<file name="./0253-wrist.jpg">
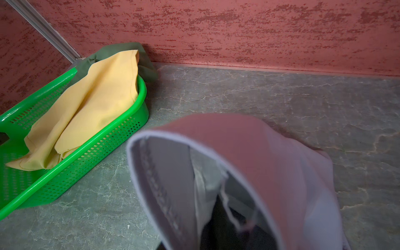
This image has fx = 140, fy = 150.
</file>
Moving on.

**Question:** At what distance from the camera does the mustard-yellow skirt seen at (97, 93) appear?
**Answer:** 35.5 centimeters

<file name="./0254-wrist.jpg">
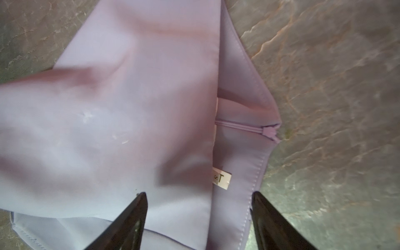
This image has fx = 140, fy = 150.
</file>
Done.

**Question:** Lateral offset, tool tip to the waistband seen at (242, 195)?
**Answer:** Right by 4.3 centimeters

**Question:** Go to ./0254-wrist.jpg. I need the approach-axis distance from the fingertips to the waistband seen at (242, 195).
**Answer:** 3.0 centimeters

